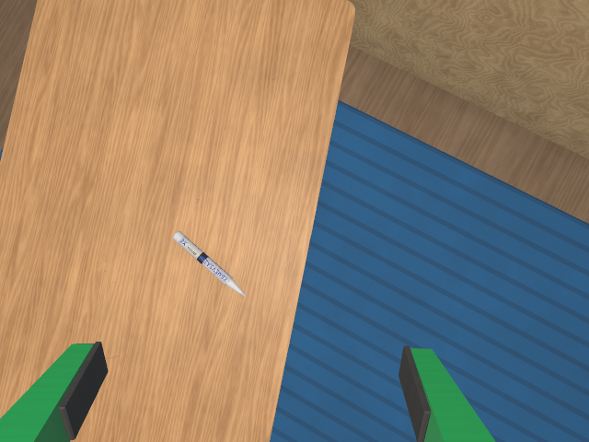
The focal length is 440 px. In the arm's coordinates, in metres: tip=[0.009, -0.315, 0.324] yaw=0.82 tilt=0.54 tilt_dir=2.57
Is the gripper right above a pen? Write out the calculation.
Pen: at (206, 261)
Where the gripper would land: (307, 284)
Offset right in the image ≈ -0.091 m
Offset up in the image ≈ 0.019 m
Image right, in the arm's axes = (cos(yaw), sin(yaw)) = (cos(0.82), sin(0.82)) = (0.682, 0.731)
Image up, in the arm's axes = (-sin(yaw), cos(yaw)) = (-0.731, 0.682)
Move = offset right × image right + offset up × image up = -0.091 × (0.682, 0.731) + 0.019 × (-0.731, 0.682) = (-0.076, -0.054) m
Goal = tip + move = (0.009, -0.315) + (-0.076, -0.054) = (-0.067, -0.369) m
Distance to move = √((-0.076)² + (-0.054)²) = 0.093 m
Lined up (within 0.02 m)? 0.093 ≥ 0.02, so no
